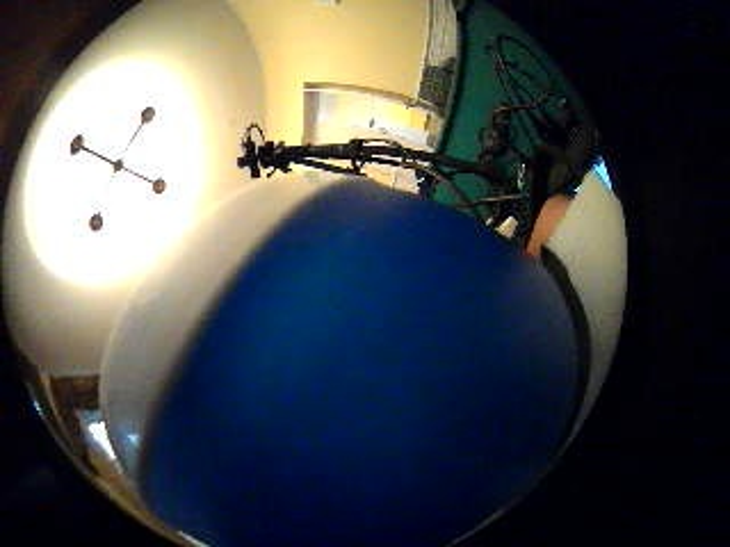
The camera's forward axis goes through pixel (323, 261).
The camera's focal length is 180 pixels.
camera range to the spot at (464, 167) (centimeters): 25.1
